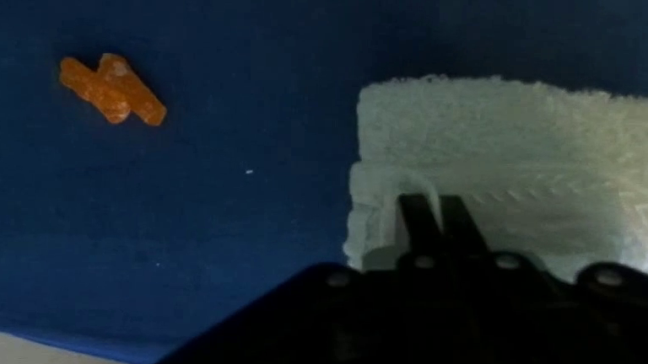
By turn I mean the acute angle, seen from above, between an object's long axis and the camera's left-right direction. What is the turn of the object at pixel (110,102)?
34°.
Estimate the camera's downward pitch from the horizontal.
62°.
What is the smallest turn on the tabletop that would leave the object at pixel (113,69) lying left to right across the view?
46°.
